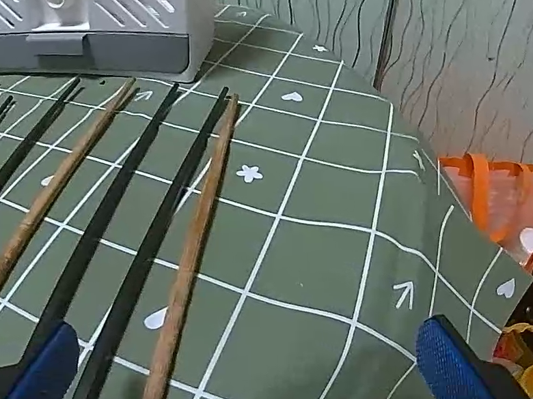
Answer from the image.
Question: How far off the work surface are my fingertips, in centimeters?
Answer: 3.4 centimeters

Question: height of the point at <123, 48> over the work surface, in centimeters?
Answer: 2.6 centimeters

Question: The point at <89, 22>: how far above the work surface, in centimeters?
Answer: 4.6 centimeters

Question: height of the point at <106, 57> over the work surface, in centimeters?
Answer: 1.9 centimeters

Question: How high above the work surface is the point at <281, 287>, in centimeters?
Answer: 0.0 centimeters

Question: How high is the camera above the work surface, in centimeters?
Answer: 15.1 centimeters

